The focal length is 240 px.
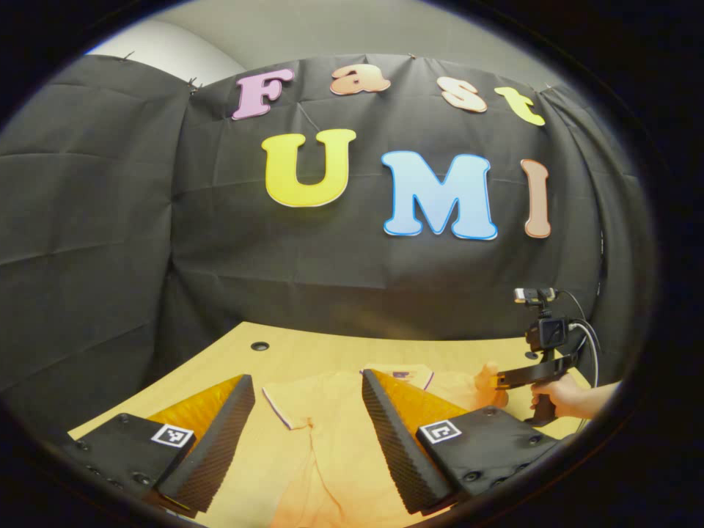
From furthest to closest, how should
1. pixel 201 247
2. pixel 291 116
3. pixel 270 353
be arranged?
1. pixel 201 247
2. pixel 291 116
3. pixel 270 353

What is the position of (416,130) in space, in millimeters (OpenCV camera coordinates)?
(252, -528, 682)

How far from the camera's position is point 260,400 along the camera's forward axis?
40.9cm

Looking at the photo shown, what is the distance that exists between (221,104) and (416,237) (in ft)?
3.617

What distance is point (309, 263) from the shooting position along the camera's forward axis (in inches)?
31.24

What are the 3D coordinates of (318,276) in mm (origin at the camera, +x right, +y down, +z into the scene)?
(-113, 47, 794)

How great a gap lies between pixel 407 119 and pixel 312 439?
41.50 inches

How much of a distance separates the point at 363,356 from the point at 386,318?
18.2cm

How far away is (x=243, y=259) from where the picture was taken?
823 mm

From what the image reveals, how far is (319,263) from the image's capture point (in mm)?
788

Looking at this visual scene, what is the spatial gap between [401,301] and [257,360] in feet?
1.640

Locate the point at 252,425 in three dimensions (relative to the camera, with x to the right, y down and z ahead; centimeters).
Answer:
(-17.3, 36.0, 32.2)

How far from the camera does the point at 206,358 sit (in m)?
0.533

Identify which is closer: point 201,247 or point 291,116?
point 291,116

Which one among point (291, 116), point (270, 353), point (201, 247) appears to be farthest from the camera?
point (201, 247)

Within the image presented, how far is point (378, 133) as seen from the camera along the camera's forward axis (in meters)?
0.703

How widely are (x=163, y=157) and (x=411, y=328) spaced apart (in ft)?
4.445

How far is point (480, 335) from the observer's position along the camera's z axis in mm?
752

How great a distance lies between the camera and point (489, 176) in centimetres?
66.5

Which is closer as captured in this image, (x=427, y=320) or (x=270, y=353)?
(x=270, y=353)

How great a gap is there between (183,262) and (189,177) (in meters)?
0.457

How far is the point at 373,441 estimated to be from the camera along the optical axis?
0.316 m

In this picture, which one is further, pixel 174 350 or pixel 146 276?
pixel 174 350
